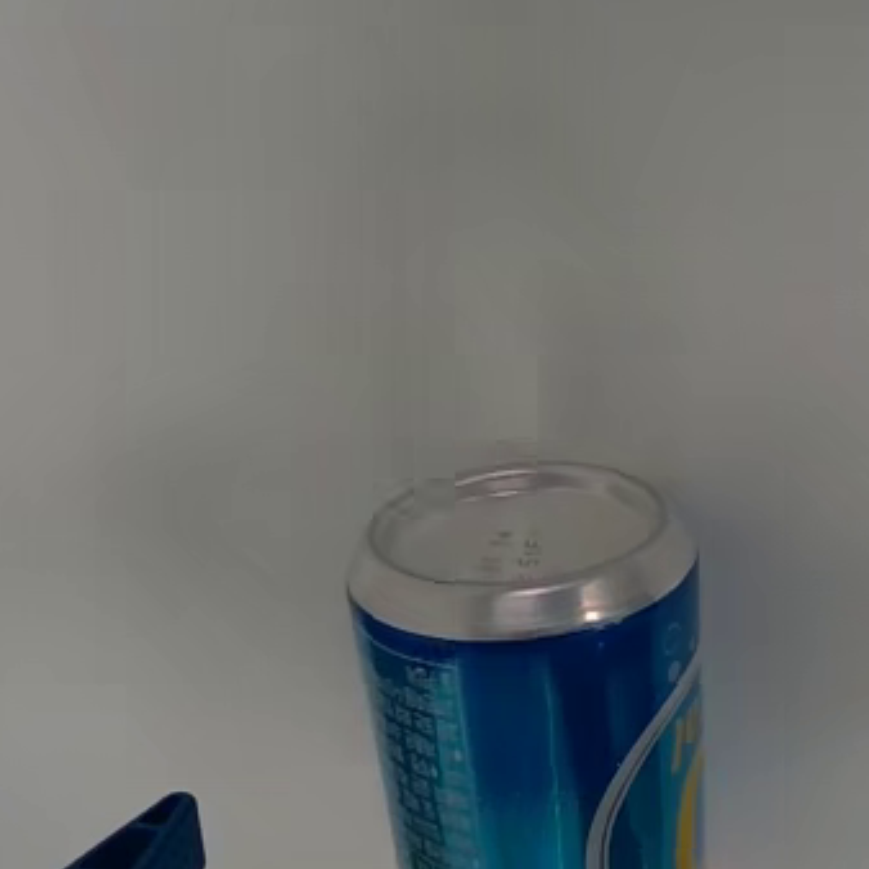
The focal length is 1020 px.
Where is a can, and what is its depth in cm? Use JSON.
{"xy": [533, 687], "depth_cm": 13.3}
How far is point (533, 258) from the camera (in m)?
0.158
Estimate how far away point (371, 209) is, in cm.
16.3
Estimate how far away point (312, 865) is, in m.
0.232
